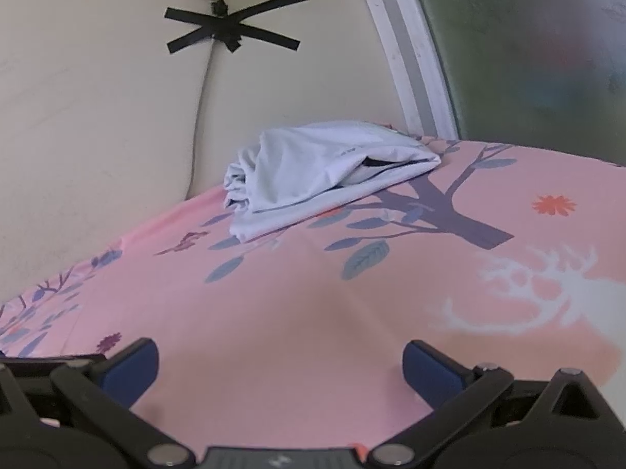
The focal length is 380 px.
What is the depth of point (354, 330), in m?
0.204
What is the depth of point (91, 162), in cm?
52.0
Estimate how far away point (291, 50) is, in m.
0.561
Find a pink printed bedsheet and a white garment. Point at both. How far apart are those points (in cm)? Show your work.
Pink printed bedsheet: pixel (535, 262), depth ~ 18.8 cm
White garment: pixel (300, 171), depth ~ 43.1 cm
Offset in the image plane ~ 15.9 cm
Depth offset = 43.1 - 18.8 = 24.3 cm
Straight-line distance = sqrt(offset in the image plane**2 + depth offset**2) = sqrt(15.9**2 + 24.3**2) = 29.0 cm
